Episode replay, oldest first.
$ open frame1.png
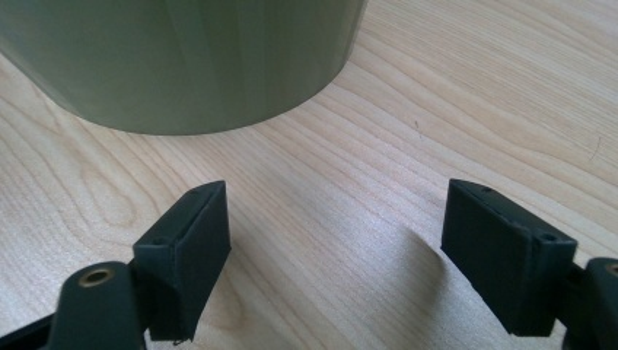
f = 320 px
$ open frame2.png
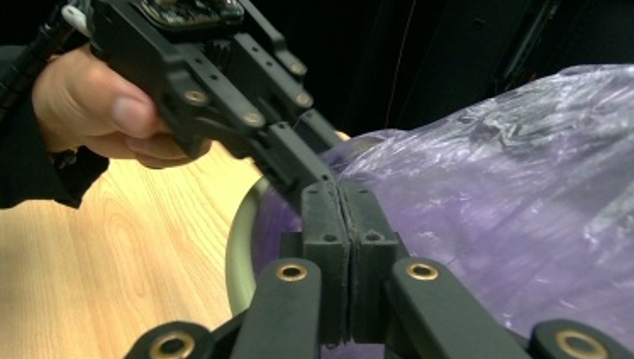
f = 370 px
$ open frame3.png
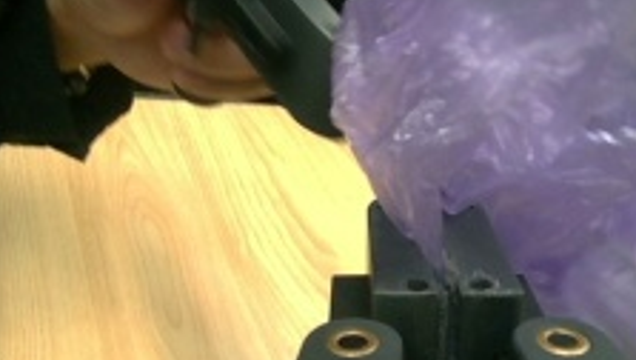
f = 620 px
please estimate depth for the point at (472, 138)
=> approximately 9.1 centimetres
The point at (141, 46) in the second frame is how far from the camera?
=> approximately 14.6 centimetres
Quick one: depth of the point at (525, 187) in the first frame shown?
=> approximately 12.3 centimetres
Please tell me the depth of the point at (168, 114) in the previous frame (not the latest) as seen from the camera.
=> approximately 15.7 centimetres
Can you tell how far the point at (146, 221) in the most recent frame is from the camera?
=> approximately 44.2 centimetres
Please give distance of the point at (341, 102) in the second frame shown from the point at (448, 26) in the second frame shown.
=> approximately 54.0 centimetres
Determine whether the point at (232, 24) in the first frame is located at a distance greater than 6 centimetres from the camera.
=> yes
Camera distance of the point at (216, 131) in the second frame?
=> approximately 15.0 centimetres
